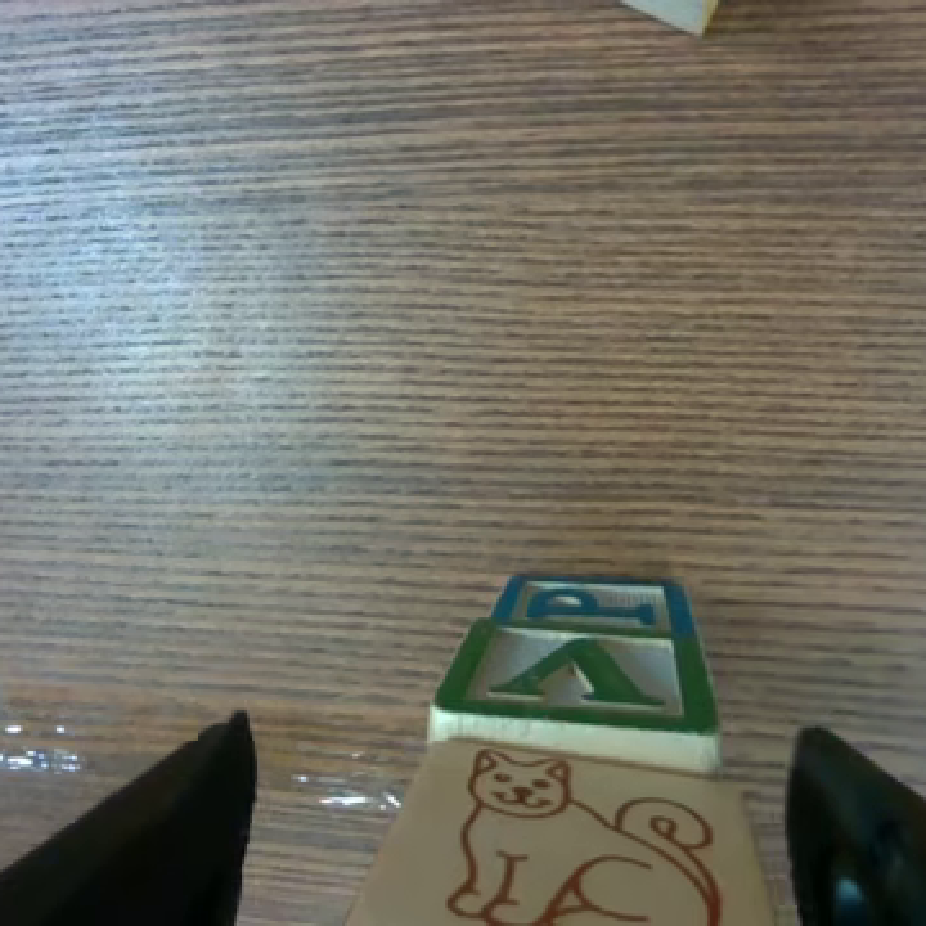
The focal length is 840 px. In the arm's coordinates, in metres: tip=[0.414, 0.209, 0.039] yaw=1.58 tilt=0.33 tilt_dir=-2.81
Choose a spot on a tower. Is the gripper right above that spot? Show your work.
Tower: pixel (577, 693)
Where the gripper would land: (517, 767)
Offset right in the picture ≈ 0.006 m
Offset up in the picture ≈ 0.009 m
Picture right, in the arm's axes = (cos(yaw), sin(yaw)) = (cos(1.58), sin(1.58)) = (-0.009, 1.000)
Picture up, in the arm's axes = (-sin(yaw), cos(yaw)) = (-1.000, -0.009)
Move = offset right * picture right + offset up * picture up = 0.006 * (-0.009, 1.000) + 0.009 * (-1.000, -0.009) = (-0.009, 0.006) m
Target = tip + move = (0.414, 0.209) + (-0.009, 0.006) = (0.405, 0.215) m
Length of the move = sqrt((-0.009)^2 + 0.006^2) = 0.011 m
Lined up (within 0.02 m)? 0.011 < 0.02, so yes
